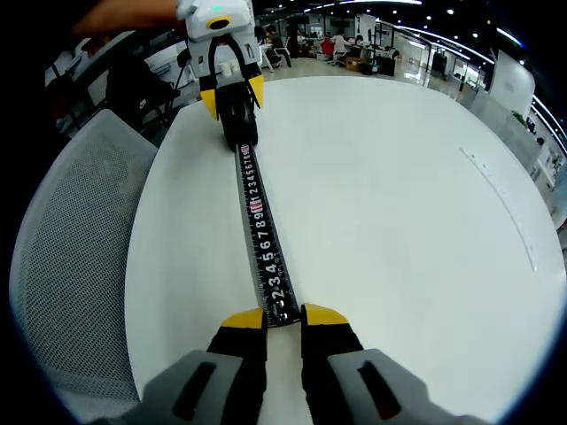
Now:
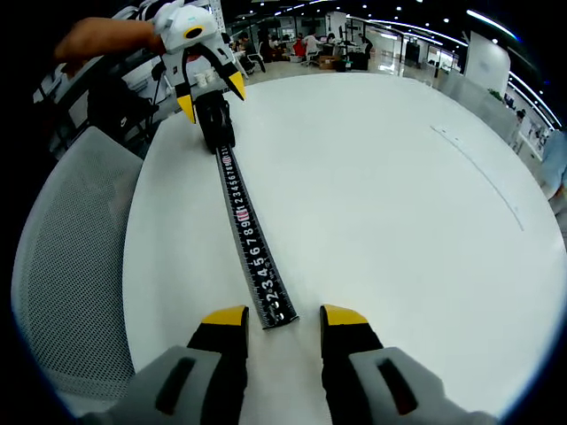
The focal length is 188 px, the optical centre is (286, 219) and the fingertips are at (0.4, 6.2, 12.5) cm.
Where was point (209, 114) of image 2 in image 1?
[230, 106]
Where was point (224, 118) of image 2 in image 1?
[247, 113]
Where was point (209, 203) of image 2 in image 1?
[222, 196]
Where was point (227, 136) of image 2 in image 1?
[249, 133]
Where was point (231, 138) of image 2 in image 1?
[254, 135]
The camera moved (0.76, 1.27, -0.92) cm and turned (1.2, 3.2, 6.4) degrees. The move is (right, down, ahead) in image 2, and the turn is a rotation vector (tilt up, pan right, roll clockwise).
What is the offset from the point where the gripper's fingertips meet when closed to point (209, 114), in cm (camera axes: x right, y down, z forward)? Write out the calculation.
Match in image 1: (230, 106)
Lens distortion: too large to triangulate
Depth ≈ 22.2 cm
Right of the camera ≈ -11.0 cm
Down from the camera ≈ -15.0 cm
From the fingertips = (right, down, depth) - fingertips = (-11.0, -15.0, 22.2) - (0.4, 6.2, 12.5) = (-11.4, -21.2, 9.7) cm
Is that point where the fingertips would close? no
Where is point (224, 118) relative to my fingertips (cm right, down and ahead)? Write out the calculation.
Match in image 1: (247, 113)
Lens distortion: too large to triangulate
Depth ≈ 23.0 cm
Right of the camera ≈ -8.8 cm
Down from the camera ≈ -14.5 cm
From the fingertips = (right, down, depth) - fingertips = (-8.8, -14.5, 23.0) - (0.4, 6.2, 12.5) = (-9.2, -20.7, 10.5) cm
Is that point where the fingertips would close? no
